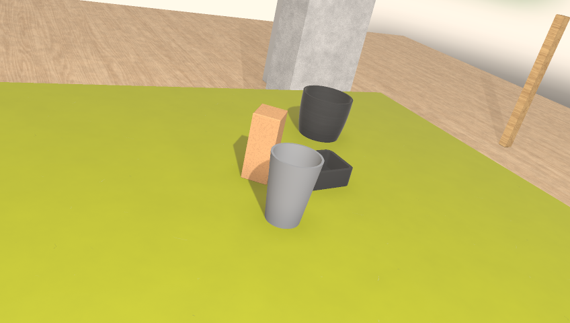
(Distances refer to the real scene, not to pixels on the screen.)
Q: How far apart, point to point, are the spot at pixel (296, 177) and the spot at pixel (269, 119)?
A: Approximately 122 millimeters
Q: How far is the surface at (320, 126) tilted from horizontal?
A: Approximately 82 degrees
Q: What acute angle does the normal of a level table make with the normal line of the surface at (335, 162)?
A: Approximately 90 degrees
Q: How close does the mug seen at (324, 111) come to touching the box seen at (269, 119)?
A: Approximately 159 millimeters
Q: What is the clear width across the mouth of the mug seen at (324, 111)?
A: Approximately 87 millimeters
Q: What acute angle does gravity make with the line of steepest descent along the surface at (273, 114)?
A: Approximately 90 degrees
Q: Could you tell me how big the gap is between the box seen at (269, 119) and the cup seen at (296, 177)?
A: Approximately 49 millimeters
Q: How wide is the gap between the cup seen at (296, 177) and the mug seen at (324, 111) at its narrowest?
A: Approximately 240 millimeters
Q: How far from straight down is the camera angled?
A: Approximately 64 degrees
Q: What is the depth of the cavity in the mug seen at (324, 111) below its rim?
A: Approximately 76 millimeters
